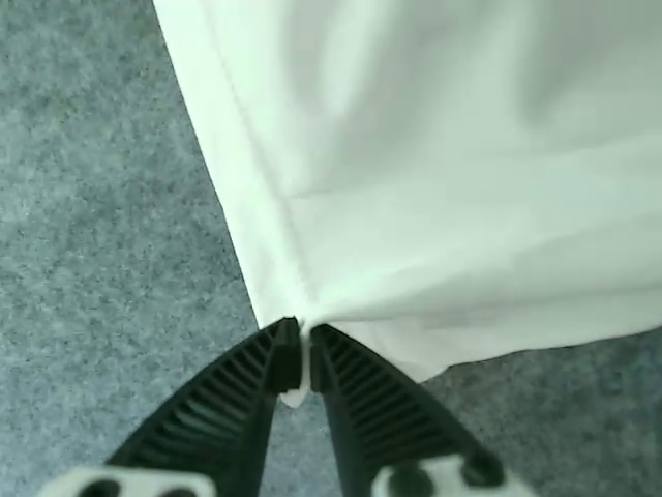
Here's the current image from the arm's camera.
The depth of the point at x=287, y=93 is 13.0 centimetres.
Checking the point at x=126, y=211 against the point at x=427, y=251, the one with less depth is the point at x=427, y=251.
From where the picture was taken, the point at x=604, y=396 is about 14.8 centimetres away.
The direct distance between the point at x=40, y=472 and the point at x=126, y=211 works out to 12.9 centimetres.
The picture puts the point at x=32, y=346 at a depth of 18.4 centimetres.
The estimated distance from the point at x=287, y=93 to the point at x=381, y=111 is 2.7 centimetres.
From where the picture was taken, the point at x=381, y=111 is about 12.7 centimetres away.
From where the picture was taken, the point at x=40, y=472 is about 20.2 centimetres away.
